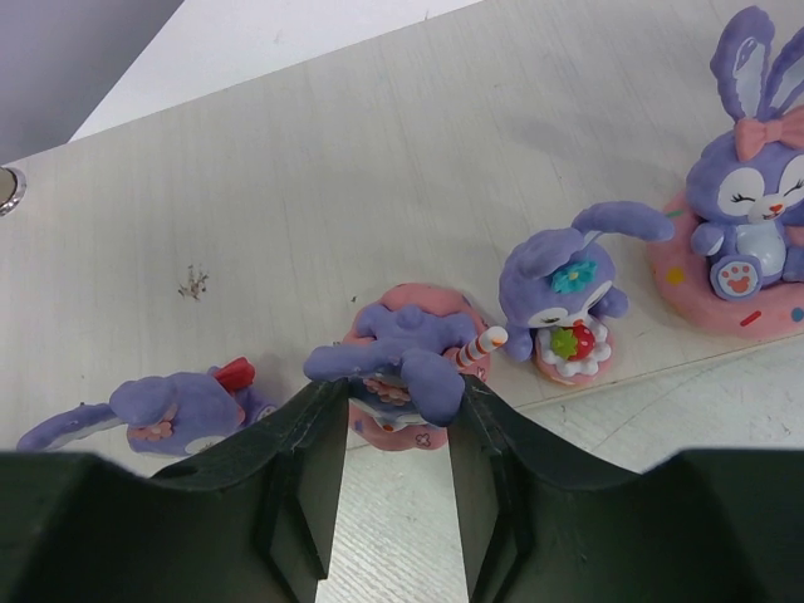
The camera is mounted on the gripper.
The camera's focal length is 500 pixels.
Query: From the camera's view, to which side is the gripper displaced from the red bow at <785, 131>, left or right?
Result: left
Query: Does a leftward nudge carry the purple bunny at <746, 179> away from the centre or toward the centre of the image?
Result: toward the centre
